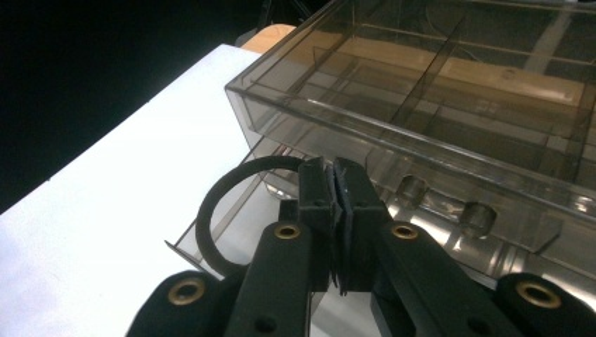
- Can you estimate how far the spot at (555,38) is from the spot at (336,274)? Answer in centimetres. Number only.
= 18.5
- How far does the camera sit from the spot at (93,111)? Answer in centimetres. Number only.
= 50.7
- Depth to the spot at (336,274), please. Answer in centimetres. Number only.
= 8.9
